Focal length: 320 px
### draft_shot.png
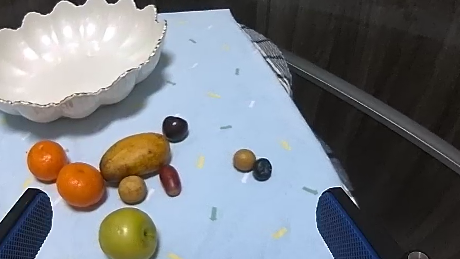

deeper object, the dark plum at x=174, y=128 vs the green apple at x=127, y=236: the dark plum
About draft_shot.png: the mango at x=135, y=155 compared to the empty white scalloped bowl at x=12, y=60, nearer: the mango
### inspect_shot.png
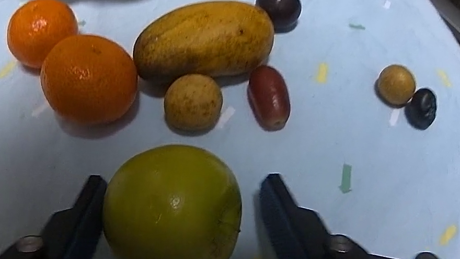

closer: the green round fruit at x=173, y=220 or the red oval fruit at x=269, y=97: the green round fruit
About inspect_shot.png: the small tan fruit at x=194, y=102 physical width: 3cm
